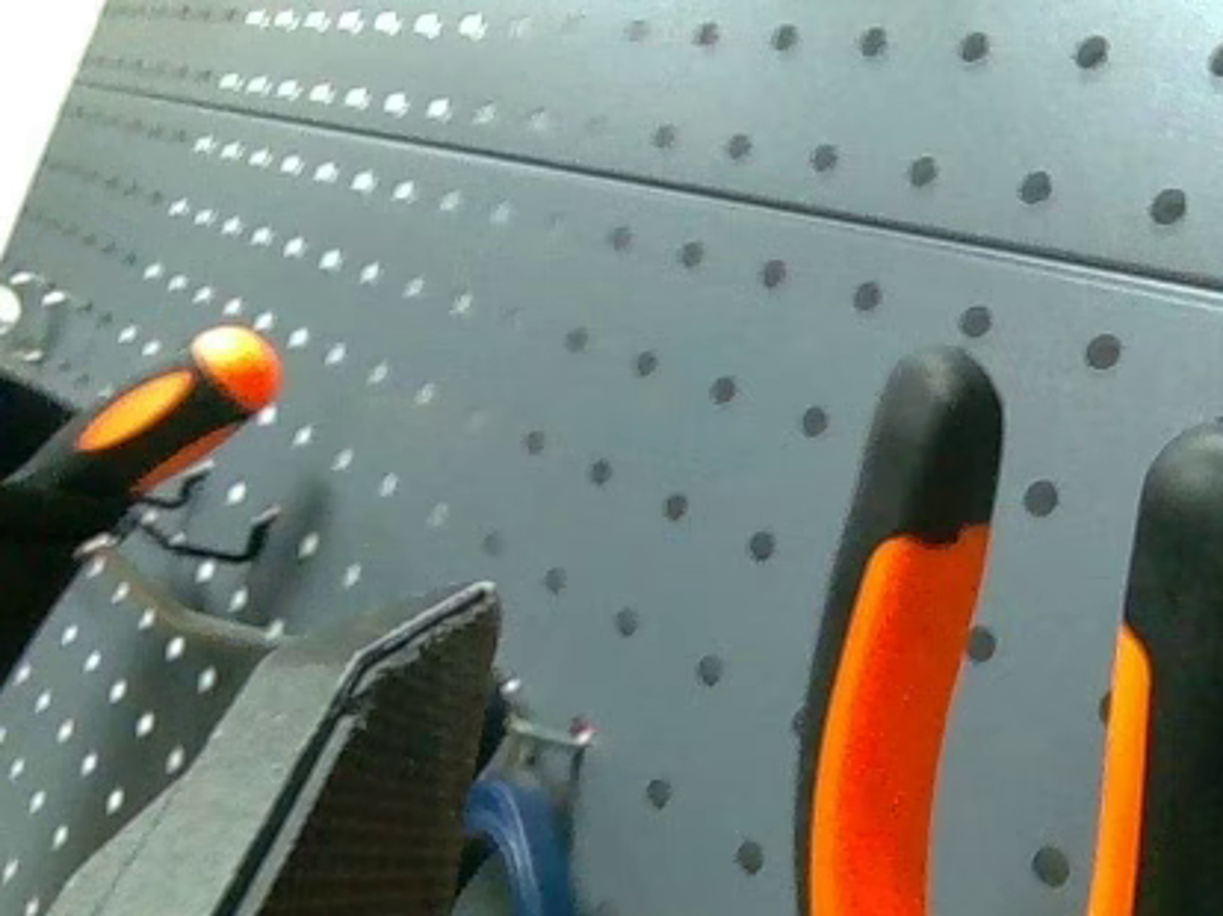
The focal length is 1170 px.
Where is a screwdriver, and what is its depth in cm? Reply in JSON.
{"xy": [184, 409], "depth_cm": 27.9}
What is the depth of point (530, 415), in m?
0.288
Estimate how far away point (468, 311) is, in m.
0.316
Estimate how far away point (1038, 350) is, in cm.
20.9
